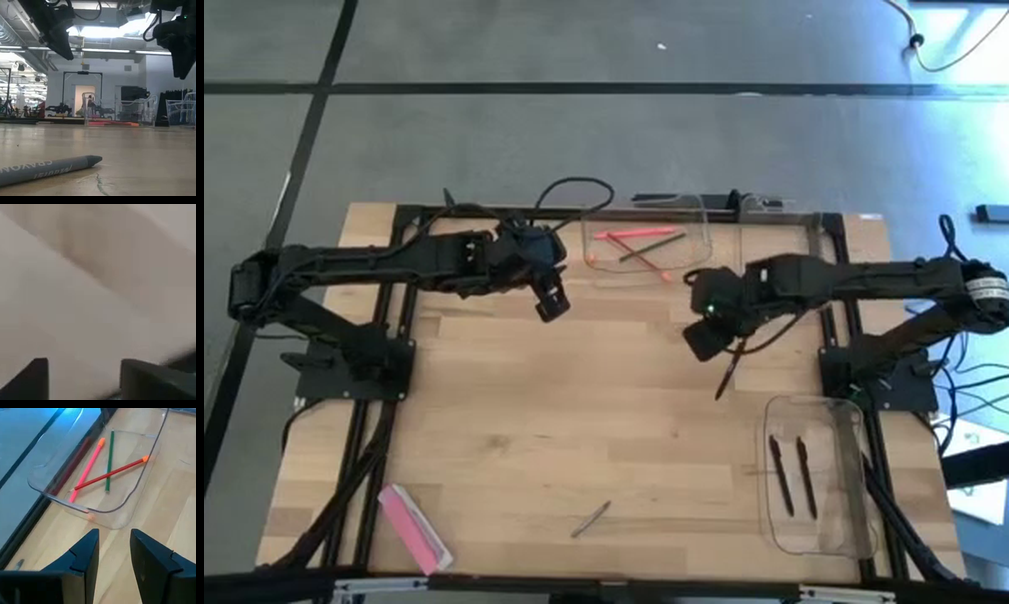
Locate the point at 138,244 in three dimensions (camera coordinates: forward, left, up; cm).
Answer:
(23.5, -2.3, 3.5)

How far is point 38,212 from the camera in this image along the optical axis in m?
0.23

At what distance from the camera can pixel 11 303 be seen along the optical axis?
0.24m

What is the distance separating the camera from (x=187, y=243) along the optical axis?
0.24m

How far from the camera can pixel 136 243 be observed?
0.771ft

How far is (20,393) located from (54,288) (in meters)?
0.16

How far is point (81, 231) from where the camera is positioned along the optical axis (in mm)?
233

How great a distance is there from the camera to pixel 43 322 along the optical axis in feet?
0.79

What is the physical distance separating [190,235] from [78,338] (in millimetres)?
92

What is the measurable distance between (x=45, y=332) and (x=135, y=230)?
84mm

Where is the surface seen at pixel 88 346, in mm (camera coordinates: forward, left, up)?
(242, 7, -28)

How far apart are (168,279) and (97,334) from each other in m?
0.06

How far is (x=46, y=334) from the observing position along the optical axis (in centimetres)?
24.1

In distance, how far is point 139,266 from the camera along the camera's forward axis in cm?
23.7

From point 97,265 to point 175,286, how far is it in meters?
0.05

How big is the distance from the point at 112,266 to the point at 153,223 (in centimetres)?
3.5

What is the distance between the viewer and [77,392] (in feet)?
0.81

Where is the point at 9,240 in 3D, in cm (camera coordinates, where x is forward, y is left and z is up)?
(23.2, 5.5, 3.8)
